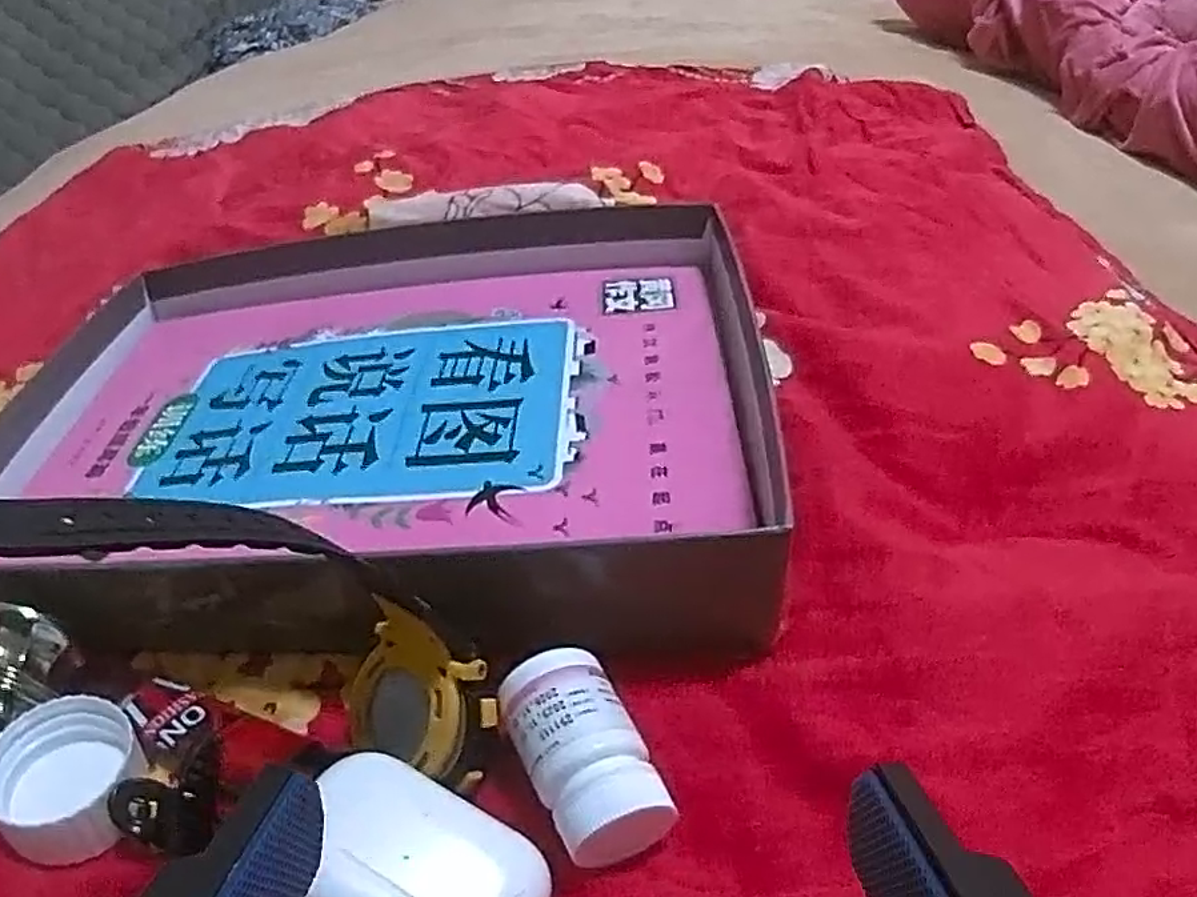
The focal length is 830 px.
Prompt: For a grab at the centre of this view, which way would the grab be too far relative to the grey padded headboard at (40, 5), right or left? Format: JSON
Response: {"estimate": "right"}

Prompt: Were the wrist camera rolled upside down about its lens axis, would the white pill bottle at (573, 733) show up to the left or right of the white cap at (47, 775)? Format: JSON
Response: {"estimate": "left"}

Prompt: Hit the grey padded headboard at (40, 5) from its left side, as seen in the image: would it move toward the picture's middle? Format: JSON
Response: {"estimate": "yes"}

